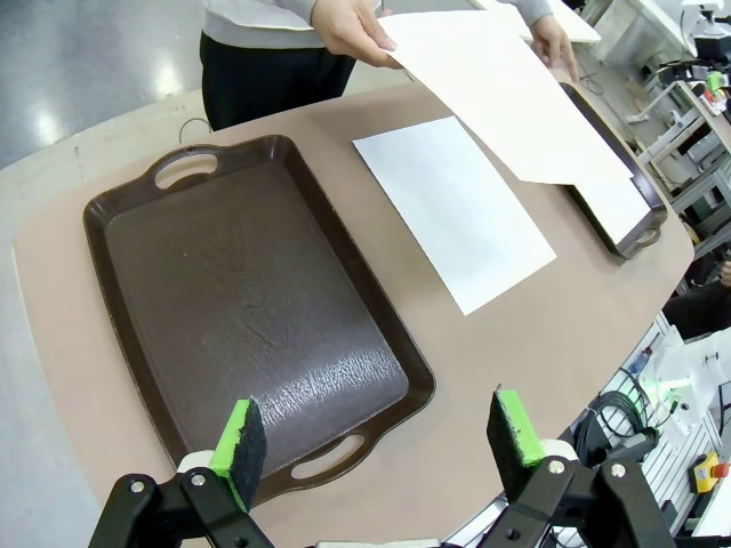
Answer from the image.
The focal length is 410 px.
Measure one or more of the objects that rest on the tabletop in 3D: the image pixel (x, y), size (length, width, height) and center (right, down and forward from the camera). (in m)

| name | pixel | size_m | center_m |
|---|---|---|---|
| brown plastic tray | [225, 275] | [0.414, 0.289, 0.022] | [-0.135, 0.029, 0.442] |

